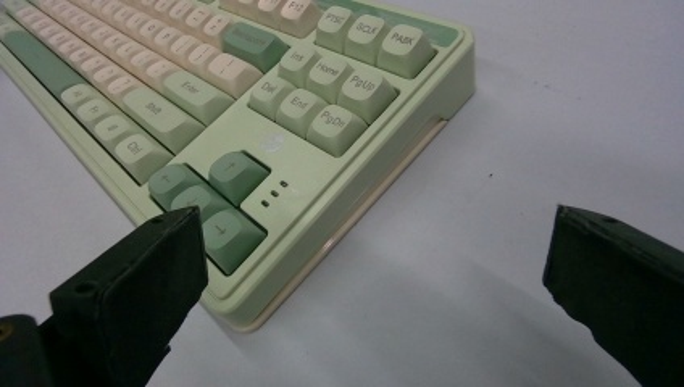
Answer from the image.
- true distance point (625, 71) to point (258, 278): 19 cm
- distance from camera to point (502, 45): 19 cm
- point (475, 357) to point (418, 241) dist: 4 cm
